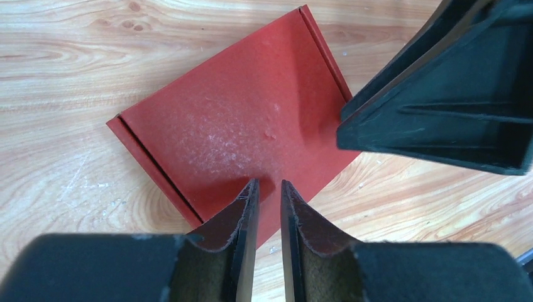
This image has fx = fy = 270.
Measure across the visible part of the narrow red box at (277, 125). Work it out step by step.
Physical size ~ 12.7 cm
Endpoints: (165, 194), (346, 84)
Size in the image = sqrt((346 - 165)**2 + (194 - 84)**2) = 212 px
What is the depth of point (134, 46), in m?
0.15
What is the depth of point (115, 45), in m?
0.14
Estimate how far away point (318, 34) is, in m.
0.17
